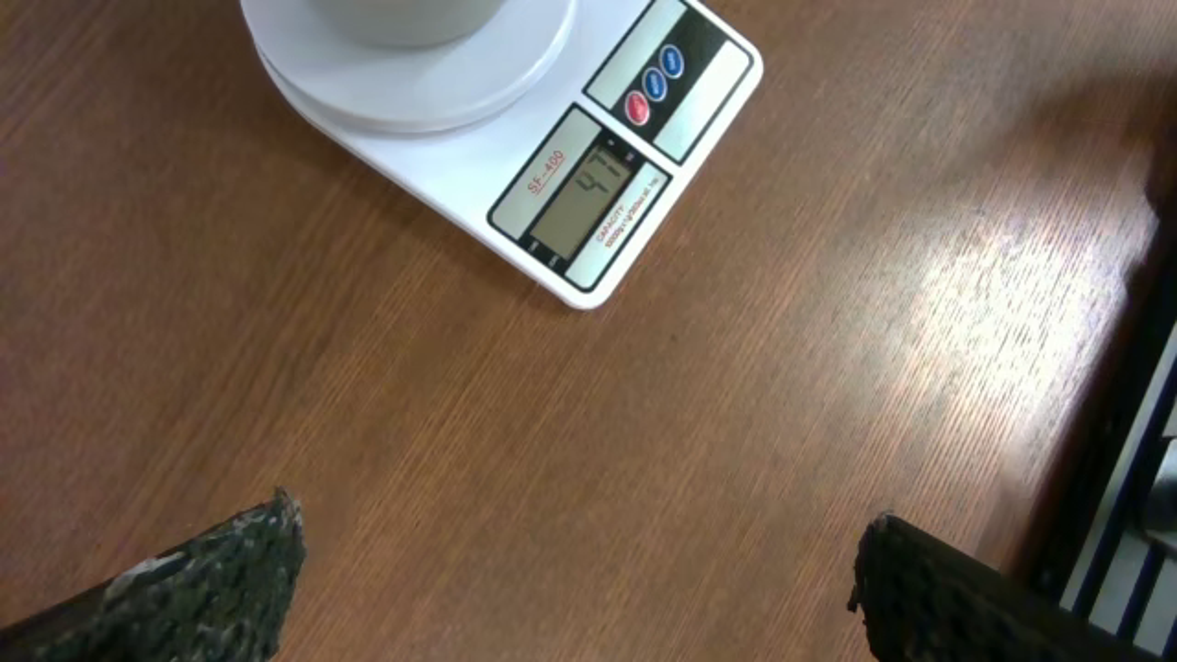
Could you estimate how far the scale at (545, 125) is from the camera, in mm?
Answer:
Approximately 263mm.
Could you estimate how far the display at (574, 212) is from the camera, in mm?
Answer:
Approximately 262mm.
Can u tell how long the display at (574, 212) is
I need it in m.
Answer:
Approximately 0.050m.
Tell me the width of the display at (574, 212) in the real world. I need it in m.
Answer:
Approximately 0.021m.
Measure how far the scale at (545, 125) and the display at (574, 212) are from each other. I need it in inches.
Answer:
Approximately 1.6in.
